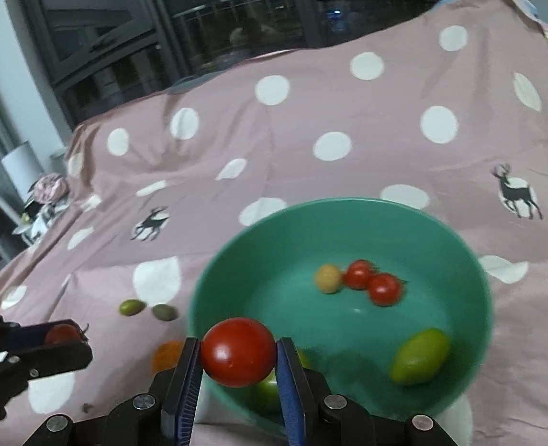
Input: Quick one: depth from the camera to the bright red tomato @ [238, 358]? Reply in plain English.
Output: The camera is 100mm from the bright red tomato @ [238, 358].
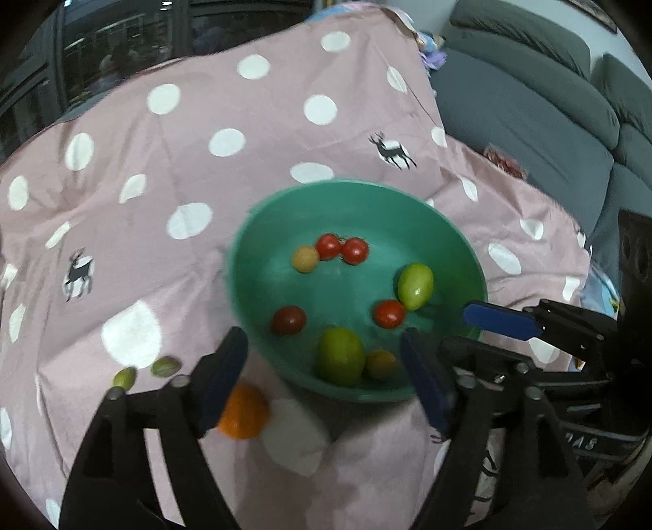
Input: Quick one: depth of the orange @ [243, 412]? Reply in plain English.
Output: The camera is 144mm from the orange @ [243, 412].
